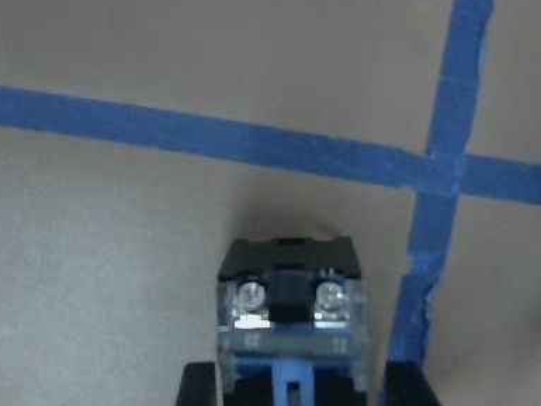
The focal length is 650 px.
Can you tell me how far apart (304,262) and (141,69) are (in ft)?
0.204

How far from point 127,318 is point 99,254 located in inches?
0.70

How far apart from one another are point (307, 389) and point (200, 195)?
55mm

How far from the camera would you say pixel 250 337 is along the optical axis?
0.131 meters

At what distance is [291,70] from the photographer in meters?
0.156

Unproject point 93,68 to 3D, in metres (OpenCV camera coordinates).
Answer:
(-0.044, -0.033, 0.158)

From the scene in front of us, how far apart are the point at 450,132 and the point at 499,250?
0.031 meters

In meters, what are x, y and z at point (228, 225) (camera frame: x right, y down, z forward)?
(-0.011, 0.006, 0.163)

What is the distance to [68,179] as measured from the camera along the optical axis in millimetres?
163

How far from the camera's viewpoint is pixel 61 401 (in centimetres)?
17.3

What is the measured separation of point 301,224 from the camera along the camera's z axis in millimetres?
162

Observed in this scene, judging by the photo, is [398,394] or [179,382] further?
[179,382]

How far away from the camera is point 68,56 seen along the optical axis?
0.518 ft

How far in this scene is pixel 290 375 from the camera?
5.16 inches

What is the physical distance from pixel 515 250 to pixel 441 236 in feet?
0.058

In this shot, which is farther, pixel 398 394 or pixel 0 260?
pixel 0 260

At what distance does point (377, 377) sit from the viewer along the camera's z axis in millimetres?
168

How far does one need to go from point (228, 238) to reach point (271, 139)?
0.027m

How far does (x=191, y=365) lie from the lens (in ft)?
0.519

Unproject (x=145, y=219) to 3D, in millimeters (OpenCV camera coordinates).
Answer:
(-31, 4, 164)
